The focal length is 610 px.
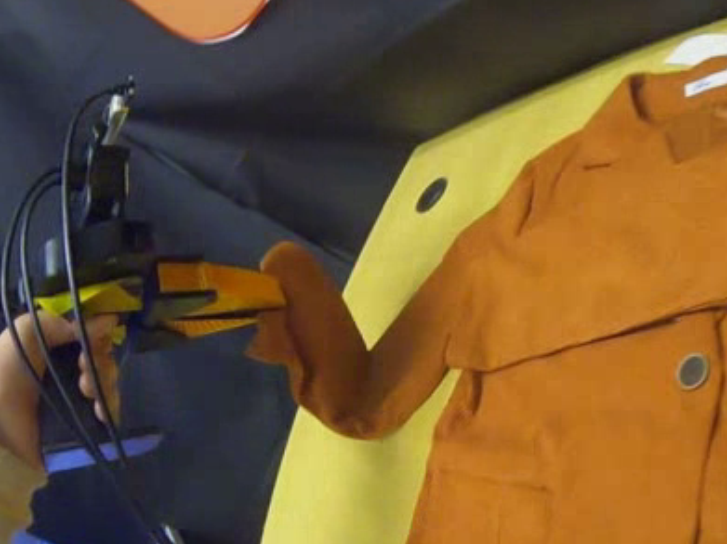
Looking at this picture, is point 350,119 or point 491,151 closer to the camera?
point 491,151

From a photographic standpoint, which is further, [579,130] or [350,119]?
[350,119]

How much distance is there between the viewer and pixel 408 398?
1.806ft

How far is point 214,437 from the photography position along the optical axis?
1226 mm

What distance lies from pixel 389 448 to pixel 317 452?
174mm

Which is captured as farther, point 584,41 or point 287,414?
point 287,414

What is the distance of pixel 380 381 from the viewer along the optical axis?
0.608 m

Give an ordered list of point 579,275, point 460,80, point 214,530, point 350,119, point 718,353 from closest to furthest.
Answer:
point 718,353 → point 579,275 → point 460,80 → point 350,119 → point 214,530

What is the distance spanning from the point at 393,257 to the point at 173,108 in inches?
18.13

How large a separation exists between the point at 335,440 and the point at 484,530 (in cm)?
30.6

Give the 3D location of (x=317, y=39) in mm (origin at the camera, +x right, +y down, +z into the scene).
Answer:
(-85, -308, 678)

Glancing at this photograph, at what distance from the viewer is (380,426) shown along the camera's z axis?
572mm

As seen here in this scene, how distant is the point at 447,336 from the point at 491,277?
0.074 metres

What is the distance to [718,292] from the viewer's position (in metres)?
0.287

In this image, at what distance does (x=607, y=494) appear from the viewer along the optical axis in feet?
0.966

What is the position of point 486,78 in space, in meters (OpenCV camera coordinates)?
(0.130, -0.272, 0.704)

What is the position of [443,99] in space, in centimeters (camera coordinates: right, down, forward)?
(8.8, -25.9, 77.0)

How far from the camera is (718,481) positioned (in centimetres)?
23.7

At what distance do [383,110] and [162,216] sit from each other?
450mm

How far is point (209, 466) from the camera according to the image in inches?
47.93

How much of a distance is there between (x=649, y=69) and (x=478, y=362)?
0.381 meters

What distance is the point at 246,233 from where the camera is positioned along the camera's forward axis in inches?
41.31

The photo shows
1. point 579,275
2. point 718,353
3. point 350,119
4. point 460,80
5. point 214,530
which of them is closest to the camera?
point 718,353
